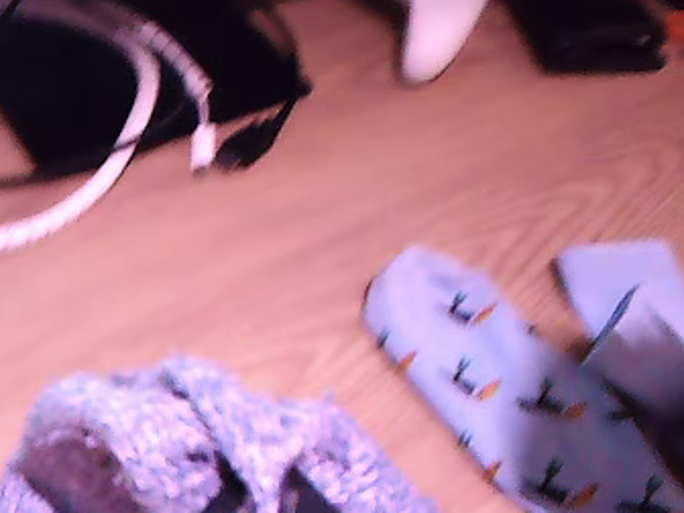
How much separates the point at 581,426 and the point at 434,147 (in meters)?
0.200

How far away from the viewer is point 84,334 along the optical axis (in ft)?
1.400

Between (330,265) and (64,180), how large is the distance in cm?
15.1

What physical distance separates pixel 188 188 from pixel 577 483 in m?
0.248

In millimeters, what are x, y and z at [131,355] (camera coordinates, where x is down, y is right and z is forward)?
(46, -99, 424)

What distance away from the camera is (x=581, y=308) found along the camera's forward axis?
0.496 m

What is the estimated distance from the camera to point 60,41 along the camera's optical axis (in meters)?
0.542

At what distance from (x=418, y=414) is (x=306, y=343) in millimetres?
63

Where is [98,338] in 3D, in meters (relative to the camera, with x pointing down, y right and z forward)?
(0.039, -0.115, 0.427)

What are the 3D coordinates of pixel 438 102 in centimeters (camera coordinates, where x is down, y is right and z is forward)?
(-9.6, 5.9, 59.2)

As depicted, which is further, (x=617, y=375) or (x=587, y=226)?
(x=587, y=226)

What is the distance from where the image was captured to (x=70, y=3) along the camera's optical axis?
1.818ft

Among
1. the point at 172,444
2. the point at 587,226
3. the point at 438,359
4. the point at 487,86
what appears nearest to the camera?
the point at 172,444

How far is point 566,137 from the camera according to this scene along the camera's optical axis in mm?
591

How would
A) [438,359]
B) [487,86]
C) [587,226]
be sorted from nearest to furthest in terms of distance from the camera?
[438,359], [587,226], [487,86]

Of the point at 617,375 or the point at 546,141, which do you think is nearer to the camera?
the point at 617,375

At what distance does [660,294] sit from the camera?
0.506 metres

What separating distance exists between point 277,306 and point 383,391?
69 millimetres

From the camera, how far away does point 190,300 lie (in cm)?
45.4

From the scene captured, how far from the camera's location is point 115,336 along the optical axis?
430 mm

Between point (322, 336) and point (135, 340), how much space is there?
3.63 inches

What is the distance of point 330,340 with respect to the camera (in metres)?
0.454

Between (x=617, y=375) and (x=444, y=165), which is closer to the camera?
(x=617, y=375)
